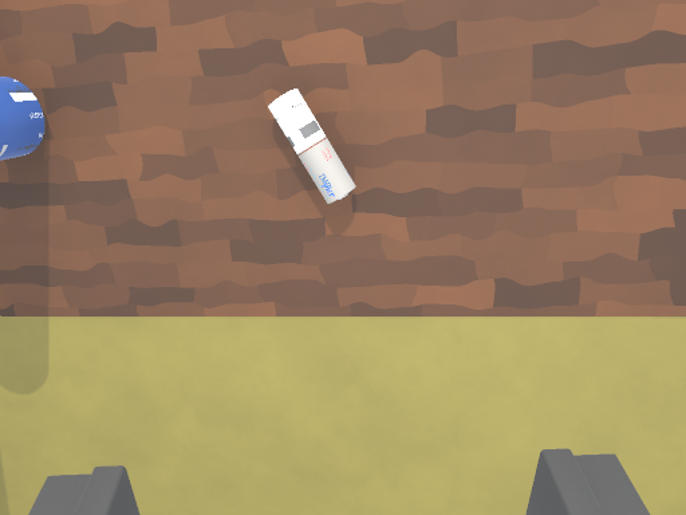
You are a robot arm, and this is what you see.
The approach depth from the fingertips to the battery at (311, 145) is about 10.1 inches.
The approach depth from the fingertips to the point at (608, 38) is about 10.1 inches.
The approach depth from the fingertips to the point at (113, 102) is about 12.2 inches.
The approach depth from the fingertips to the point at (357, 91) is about 11.0 inches.
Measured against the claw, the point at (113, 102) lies left.
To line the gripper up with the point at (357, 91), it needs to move 0.8 inches to the right.
